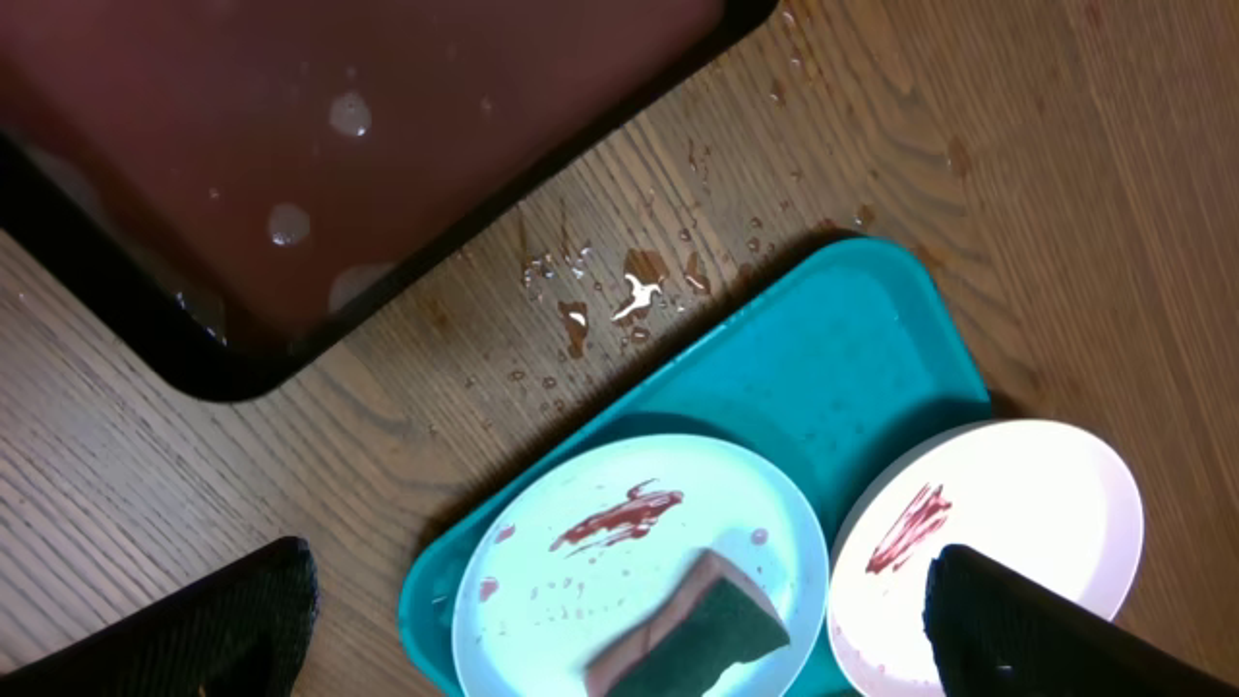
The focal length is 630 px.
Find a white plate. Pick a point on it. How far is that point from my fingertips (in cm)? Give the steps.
Where the fingertips would meet: pixel (614, 573), depth ≈ 9.5 cm
White plate: pixel (1038, 484), depth ≈ 34.6 cm
Ahead = object depth − fingertip depth = 34.6 − 9.5 = 25.1 cm
Right of the fingertips ≈ 23.3 cm
Down from the fingertips ≈ 4.1 cm
Distance = √(ahead² + right² + down²) = √(25.1² + 23.3² + 4.1²) = 34.5 cm
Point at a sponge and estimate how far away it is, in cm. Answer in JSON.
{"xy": [717, 628], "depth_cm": 30.3}
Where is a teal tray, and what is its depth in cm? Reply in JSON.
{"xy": [827, 376], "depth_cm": 31.7}
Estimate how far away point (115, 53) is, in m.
0.218
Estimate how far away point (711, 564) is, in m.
0.313
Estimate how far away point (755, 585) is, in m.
0.329
